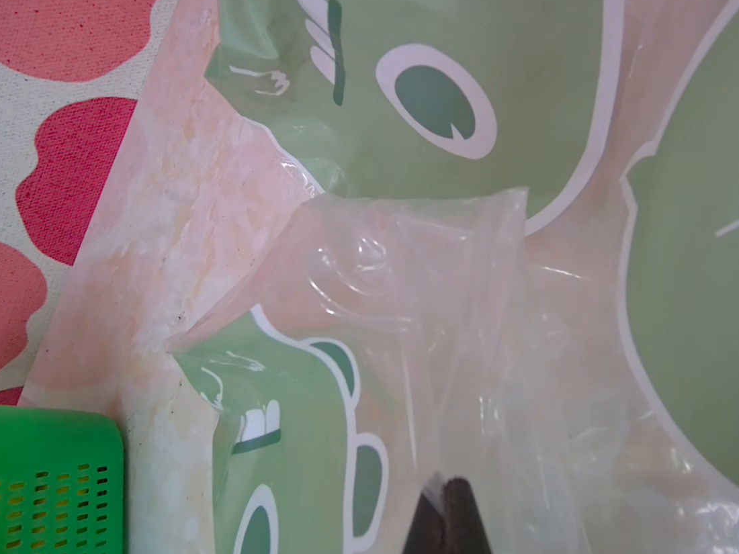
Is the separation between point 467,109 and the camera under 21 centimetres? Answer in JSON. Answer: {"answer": true}
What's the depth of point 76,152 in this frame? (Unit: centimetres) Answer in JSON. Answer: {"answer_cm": 47.9}
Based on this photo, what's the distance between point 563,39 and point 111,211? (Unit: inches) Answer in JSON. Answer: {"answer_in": 17.4}
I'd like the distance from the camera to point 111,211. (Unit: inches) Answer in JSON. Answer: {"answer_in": 17.7}
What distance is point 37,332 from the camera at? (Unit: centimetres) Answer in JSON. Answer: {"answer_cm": 55.6}
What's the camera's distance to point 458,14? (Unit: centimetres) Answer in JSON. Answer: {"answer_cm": 11.8}
